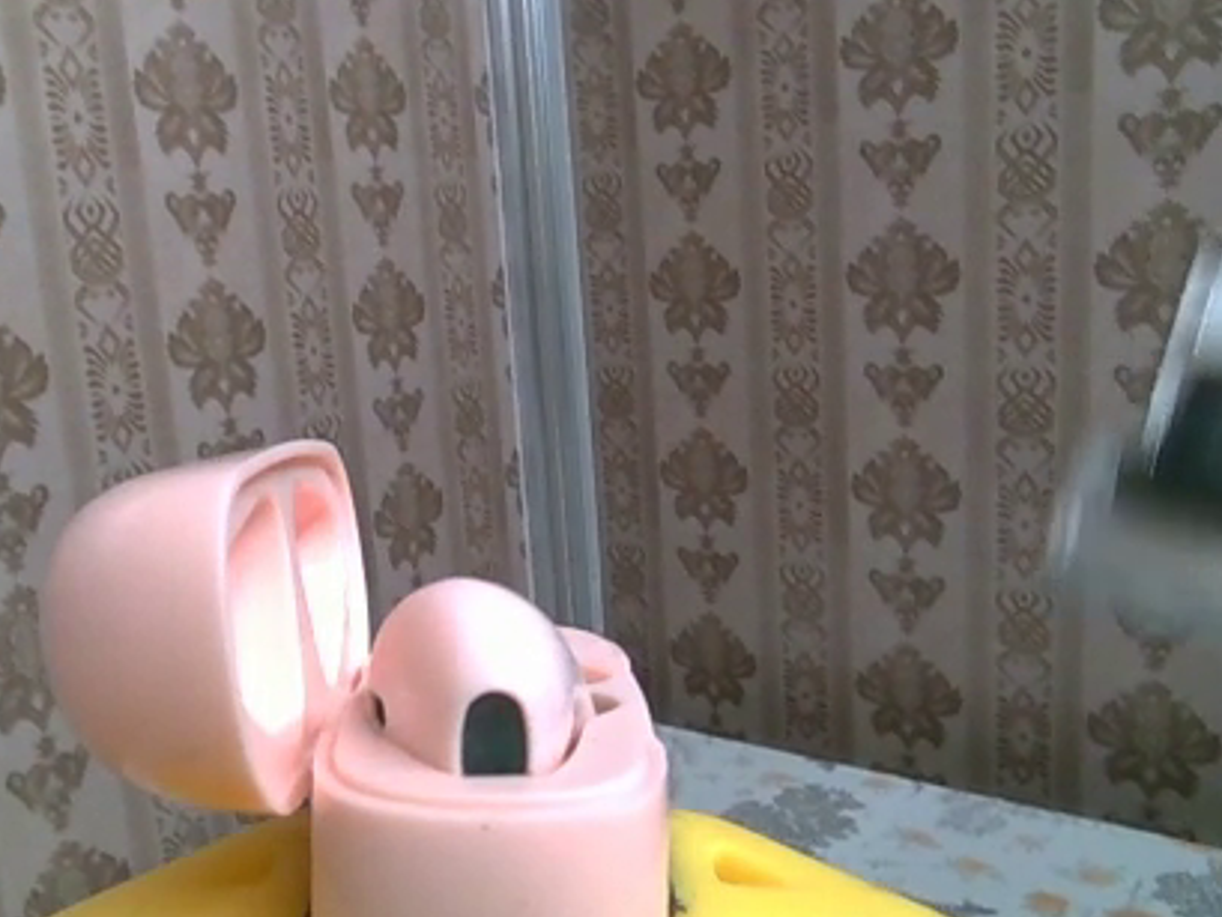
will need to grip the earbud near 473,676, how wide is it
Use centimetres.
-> 1.3 centimetres.
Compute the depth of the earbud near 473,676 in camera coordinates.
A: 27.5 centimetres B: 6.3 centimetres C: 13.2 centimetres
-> B
